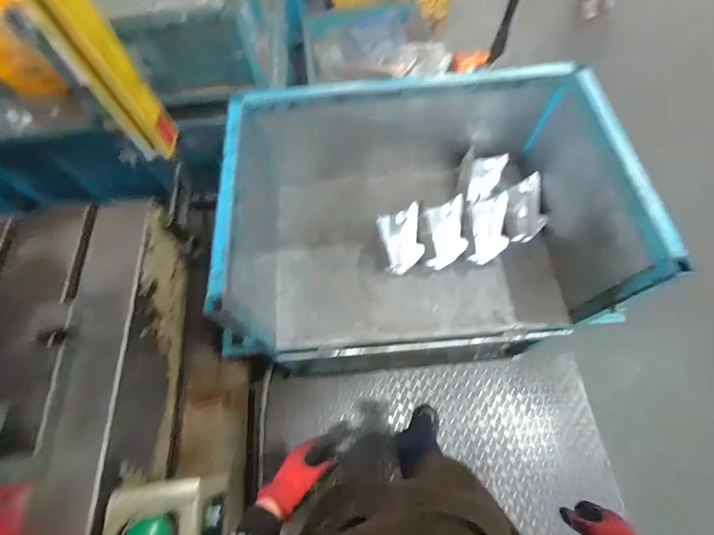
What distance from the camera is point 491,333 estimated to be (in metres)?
1.036

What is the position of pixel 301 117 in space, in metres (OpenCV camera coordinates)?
(-0.169, -0.460, 1.036)

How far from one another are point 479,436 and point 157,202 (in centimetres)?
125.7

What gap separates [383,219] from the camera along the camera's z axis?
107.9cm

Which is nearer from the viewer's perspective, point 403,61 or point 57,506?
point 57,506

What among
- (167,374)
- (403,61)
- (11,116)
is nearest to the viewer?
(167,374)

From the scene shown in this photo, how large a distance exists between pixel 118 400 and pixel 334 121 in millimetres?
920

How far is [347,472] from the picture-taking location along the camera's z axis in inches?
46.50

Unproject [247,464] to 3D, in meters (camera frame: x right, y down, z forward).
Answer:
(-0.373, 0.671, 1.149)

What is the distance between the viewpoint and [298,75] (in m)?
2.409

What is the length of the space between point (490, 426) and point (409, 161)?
39.33 inches

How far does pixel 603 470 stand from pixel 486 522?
100.2 centimetres

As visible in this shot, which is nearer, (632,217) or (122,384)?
(122,384)

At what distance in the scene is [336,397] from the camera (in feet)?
4.249

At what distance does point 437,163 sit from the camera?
1.197m

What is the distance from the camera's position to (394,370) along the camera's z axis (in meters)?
1.319

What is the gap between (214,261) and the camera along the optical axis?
72.7cm

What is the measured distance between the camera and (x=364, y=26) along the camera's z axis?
2.210 metres

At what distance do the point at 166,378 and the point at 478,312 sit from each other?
0.868 meters

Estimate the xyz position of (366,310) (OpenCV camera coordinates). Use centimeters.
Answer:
(3.2, 13.9, 109.1)

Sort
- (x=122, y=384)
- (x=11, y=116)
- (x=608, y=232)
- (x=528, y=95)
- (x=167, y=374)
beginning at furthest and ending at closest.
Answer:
(x=11, y=116)
(x=528, y=95)
(x=608, y=232)
(x=167, y=374)
(x=122, y=384)

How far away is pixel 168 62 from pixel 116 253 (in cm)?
90.8

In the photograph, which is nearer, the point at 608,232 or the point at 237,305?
the point at 237,305
